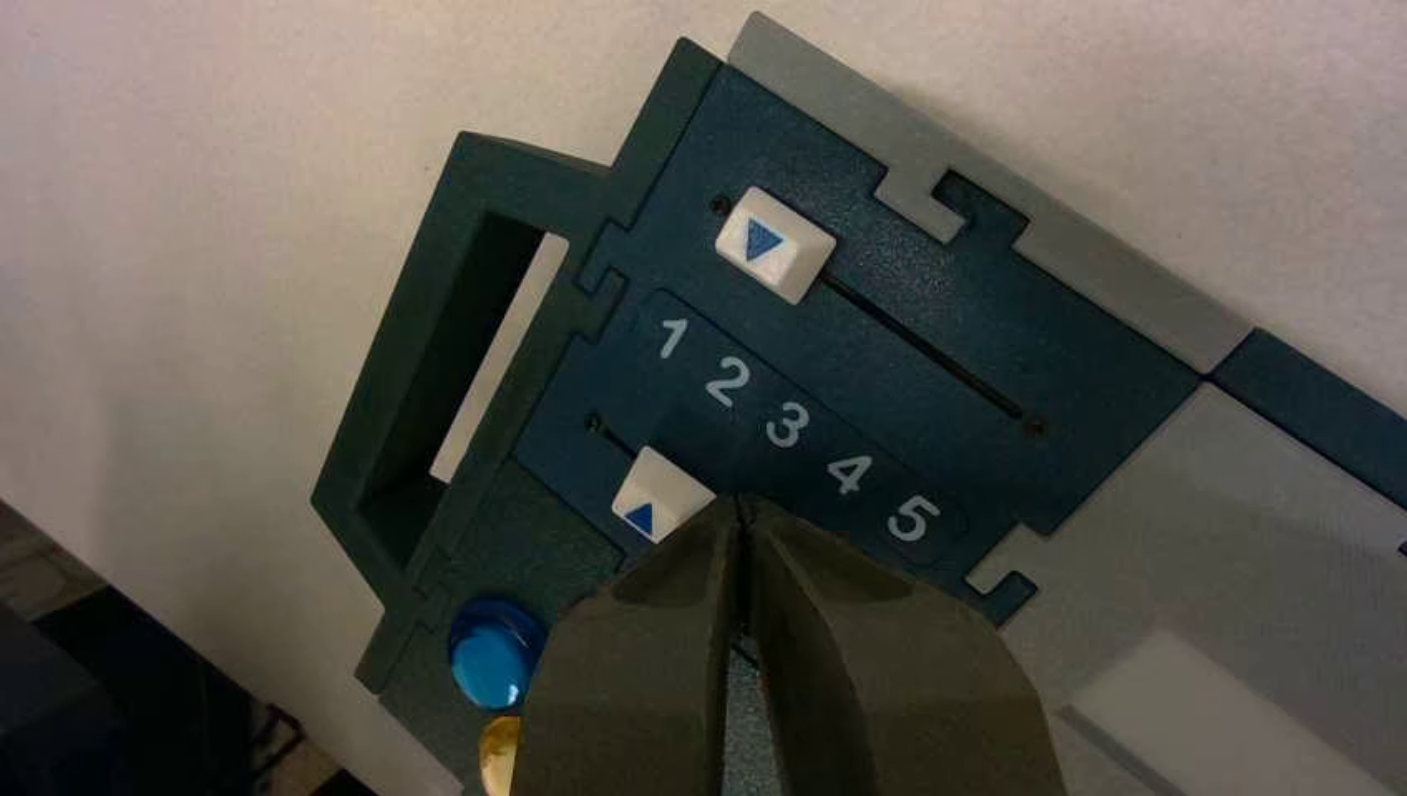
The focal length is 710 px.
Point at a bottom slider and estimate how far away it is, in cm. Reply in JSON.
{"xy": [661, 498], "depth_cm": 14.9}
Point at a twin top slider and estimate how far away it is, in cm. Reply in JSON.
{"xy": [774, 246], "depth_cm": 12.1}
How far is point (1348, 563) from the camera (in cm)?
11.4
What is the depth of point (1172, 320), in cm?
11.5
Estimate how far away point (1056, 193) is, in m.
0.190
